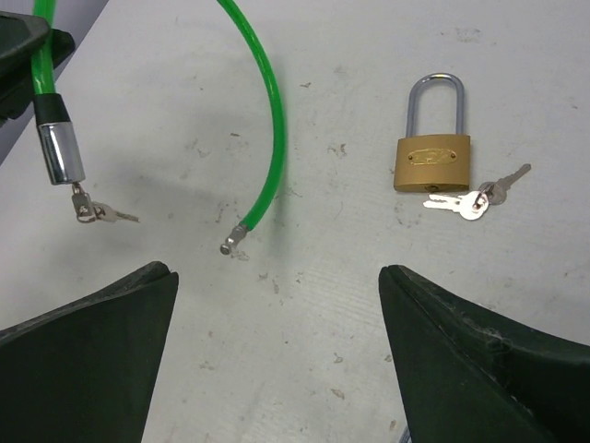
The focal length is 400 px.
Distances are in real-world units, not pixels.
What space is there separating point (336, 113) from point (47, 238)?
378mm

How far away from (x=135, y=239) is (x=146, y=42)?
0.318m

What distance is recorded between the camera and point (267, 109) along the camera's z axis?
428mm

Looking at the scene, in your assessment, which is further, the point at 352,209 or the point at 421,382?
the point at 352,209

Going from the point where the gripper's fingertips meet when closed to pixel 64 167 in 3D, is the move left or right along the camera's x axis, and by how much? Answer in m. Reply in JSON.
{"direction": "left", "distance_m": 0.140}

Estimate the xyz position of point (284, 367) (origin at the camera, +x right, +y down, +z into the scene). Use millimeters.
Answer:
(-8, 114, 312)

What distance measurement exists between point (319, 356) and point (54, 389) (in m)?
0.253

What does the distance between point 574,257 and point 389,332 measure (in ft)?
0.669

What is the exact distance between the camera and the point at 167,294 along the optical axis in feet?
0.464

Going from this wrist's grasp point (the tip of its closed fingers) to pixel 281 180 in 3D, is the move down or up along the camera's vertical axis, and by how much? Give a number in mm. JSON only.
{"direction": "up", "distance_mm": 57}

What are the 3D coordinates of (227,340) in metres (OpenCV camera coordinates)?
(-0.058, 0.101, 0.339)

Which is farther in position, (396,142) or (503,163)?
(396,142)

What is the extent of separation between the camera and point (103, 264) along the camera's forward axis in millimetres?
428

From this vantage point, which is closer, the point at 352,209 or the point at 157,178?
the point at 352,209

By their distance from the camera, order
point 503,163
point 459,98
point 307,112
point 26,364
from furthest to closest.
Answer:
point 307,112
point 459,98
point 503,163
point 26,364

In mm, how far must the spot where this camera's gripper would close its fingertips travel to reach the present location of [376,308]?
177

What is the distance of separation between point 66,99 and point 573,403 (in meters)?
0.693

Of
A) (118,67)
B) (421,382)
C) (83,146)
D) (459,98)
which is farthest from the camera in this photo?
(118,67)

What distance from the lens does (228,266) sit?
36.8cm

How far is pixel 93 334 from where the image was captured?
0.086m

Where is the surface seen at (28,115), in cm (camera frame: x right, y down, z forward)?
(-43.0, -17.0, 62.6)

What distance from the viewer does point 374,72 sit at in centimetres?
39.5

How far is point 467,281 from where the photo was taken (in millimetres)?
289

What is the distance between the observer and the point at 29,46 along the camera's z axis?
242 mm

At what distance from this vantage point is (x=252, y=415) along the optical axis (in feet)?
1.005

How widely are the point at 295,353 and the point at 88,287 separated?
250mm

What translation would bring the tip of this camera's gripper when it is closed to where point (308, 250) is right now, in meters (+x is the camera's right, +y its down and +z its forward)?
(0.019, 0.007, 0.196)
